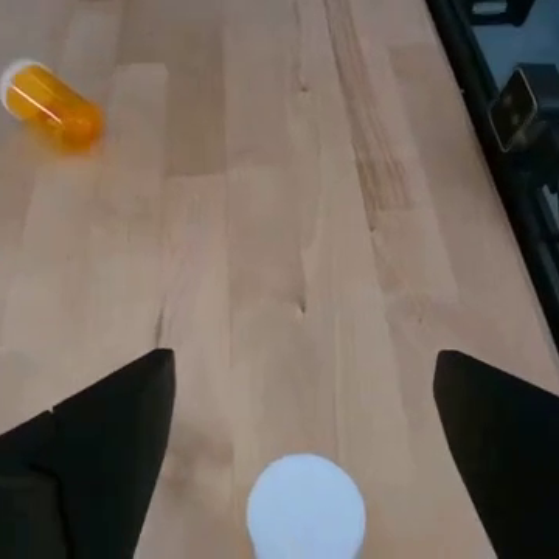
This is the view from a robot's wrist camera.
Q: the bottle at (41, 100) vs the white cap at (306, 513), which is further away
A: bottle
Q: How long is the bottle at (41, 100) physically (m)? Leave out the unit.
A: 0.085
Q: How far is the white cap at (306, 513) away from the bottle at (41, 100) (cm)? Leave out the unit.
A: 33.7
